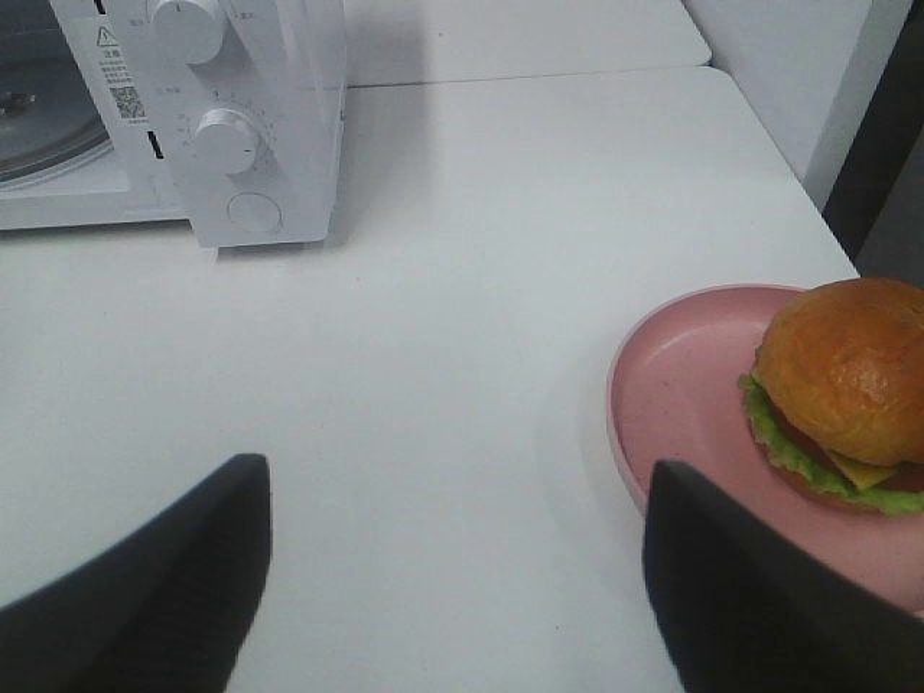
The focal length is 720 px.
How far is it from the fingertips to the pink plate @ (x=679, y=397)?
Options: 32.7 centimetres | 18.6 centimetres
32.7 centimetres
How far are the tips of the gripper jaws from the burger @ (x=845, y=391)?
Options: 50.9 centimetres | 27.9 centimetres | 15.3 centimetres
27.9 centimetres
